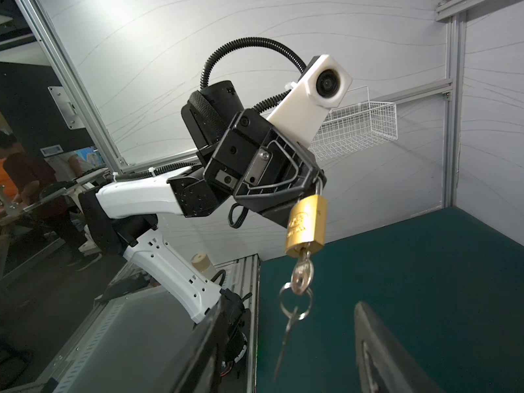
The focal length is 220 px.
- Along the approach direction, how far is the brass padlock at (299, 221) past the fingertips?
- 3.1 cm
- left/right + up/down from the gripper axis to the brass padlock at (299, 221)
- 0.6 cm right / 2.4 cm up
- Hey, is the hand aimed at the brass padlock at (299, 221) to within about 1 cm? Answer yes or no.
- no
